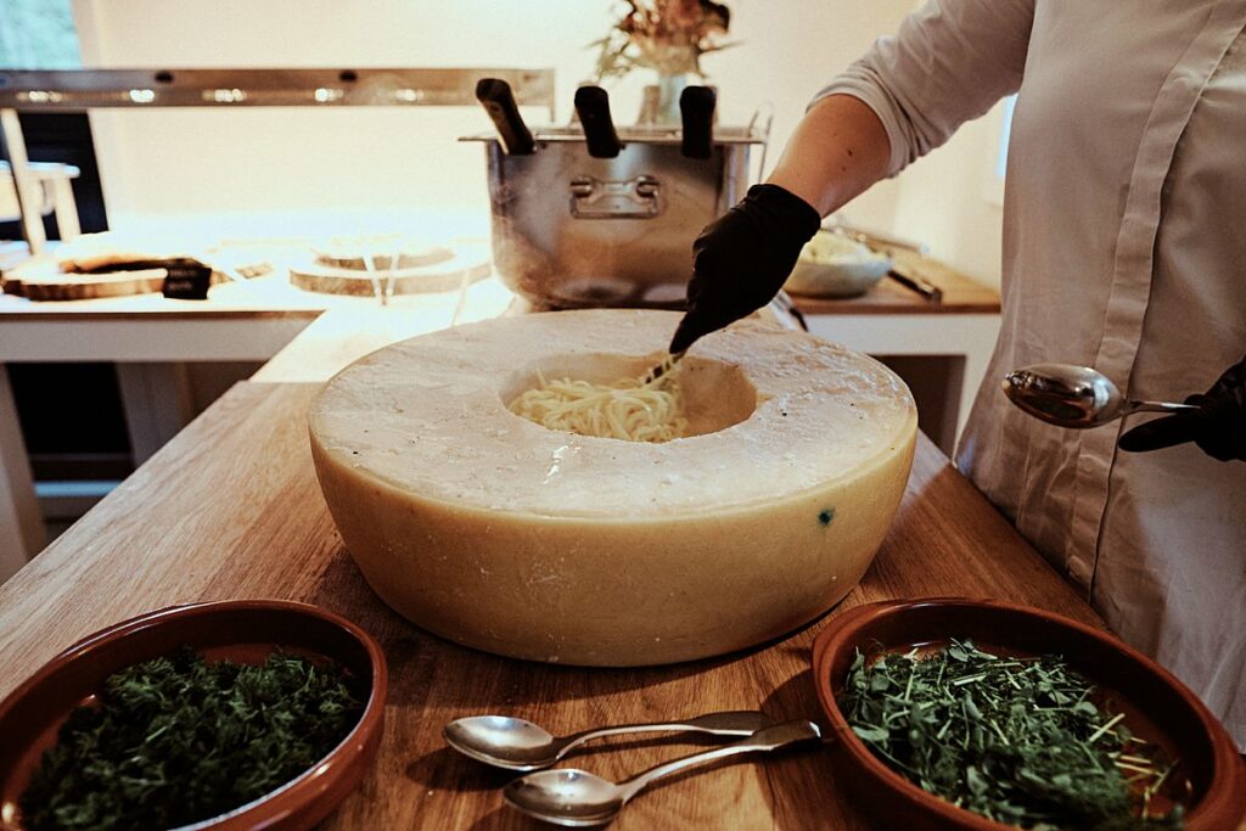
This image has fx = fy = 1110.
Which is the closer of the two, the black latex glove @ 744,259 or the long metal spoon @ 549,747? The long metal spoon
Who is nearer to the camera, pixel 179,527 or pixel 57,335? Pixel 179,527
Along the viewing direction, how far away is the spaghetti pasta in cheese wheel @ 610,499 in inches? Don't use digits. Twenty-eight inches
